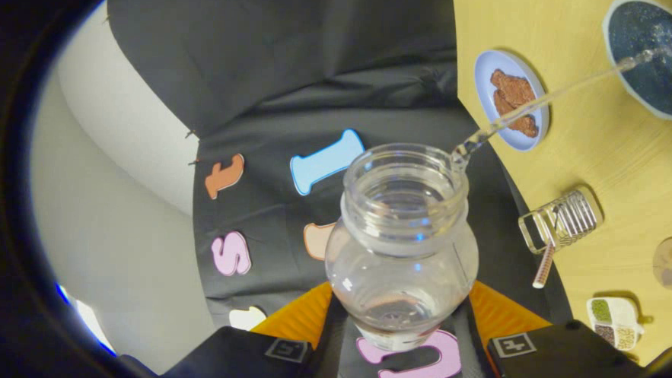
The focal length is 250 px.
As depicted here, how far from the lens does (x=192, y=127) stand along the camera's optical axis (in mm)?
1466

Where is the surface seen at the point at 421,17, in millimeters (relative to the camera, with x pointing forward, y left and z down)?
(707, -272, -763)

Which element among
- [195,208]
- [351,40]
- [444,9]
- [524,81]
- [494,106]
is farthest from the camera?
[195,208]

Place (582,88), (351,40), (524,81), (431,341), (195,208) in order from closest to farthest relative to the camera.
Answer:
1. (582,88)
2. (524,81)
3. (431,341)
4. (351,40)
5. (195,208)

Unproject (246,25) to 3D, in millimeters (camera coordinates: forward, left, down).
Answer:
(796, 449, -770)

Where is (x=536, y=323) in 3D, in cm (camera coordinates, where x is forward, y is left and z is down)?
(6.3, -7.6, 6.7)

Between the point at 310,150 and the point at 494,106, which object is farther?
the point at 310,150

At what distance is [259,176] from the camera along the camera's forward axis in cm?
107.4

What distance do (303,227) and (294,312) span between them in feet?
2.44

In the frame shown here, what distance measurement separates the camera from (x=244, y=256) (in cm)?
93.6

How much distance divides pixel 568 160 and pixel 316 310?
0.38m

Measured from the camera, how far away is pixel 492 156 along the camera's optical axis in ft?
1.98

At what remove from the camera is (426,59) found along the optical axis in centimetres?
83.4

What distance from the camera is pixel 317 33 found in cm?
84.9

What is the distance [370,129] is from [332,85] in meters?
0.38

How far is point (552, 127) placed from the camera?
257mm

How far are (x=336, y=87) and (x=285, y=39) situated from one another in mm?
352

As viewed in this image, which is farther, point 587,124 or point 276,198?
point 276,198

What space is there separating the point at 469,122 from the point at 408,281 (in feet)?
2.45

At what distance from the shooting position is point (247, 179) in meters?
1.11

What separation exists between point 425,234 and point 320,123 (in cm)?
98.0

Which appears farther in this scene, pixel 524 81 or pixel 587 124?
pixel 524 81

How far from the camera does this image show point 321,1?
689 millimetres
